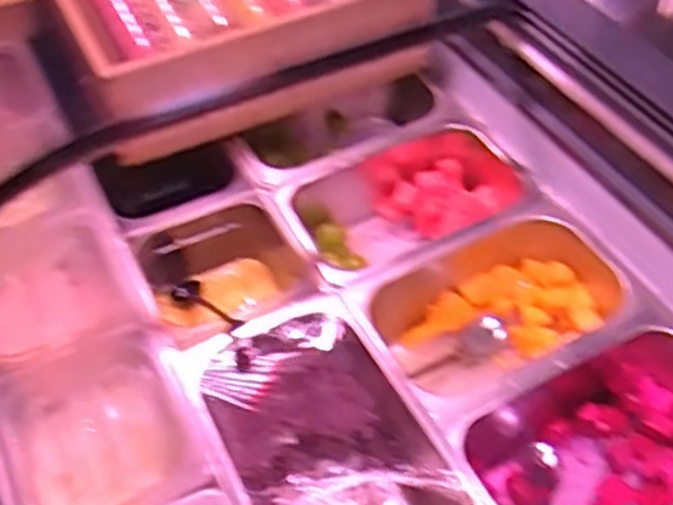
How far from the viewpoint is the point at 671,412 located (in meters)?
0.729

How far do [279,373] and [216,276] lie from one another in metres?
0.199

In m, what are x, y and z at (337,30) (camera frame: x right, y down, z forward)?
(0.001, -0.254, 0.886)

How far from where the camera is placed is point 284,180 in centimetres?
87.6

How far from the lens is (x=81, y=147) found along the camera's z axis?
69.1 cm

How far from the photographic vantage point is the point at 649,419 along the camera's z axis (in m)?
0.720

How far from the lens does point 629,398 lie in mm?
737

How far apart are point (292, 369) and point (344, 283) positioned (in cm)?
11.8

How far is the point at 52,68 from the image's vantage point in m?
1.100

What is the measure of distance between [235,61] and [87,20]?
28.0cm

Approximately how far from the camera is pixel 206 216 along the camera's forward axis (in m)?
0.838

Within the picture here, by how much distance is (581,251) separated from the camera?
826 mm

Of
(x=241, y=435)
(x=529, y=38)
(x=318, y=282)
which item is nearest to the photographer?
(x=241, y=435)

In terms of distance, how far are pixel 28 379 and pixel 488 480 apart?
42.8 cm

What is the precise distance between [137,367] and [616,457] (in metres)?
0.452

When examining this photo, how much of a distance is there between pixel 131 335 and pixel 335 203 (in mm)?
345

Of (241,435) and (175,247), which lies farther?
(175,247)

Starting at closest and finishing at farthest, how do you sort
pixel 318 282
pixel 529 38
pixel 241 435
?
pixel 241 435, pixel 318 282, pixel 529 38

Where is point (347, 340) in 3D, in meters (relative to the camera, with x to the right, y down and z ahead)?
(0.010, 0.084, 0.736)

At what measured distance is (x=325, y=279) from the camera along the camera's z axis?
802mm

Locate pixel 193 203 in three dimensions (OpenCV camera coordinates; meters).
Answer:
(-0.154, -0.053, 0.831)

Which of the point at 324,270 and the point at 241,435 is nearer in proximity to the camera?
the point at 241,435

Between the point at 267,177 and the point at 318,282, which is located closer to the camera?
the point at 318,282
